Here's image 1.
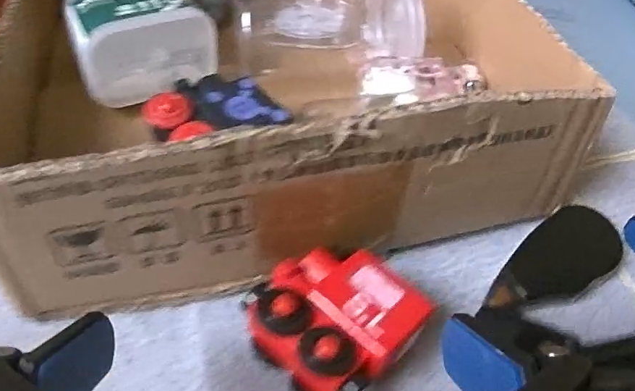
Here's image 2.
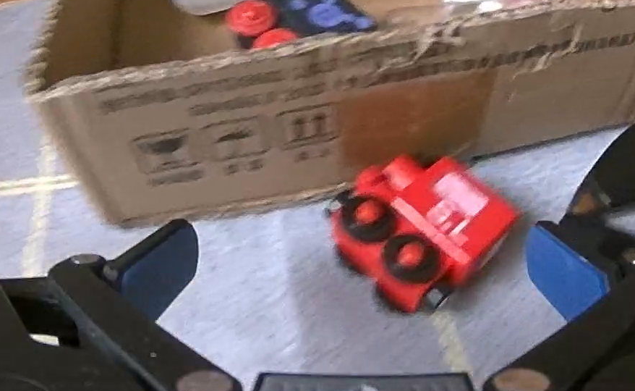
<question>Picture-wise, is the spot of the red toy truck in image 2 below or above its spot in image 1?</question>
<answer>Above.</answer>
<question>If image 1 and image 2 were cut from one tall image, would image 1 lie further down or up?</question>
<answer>Up.</answer>
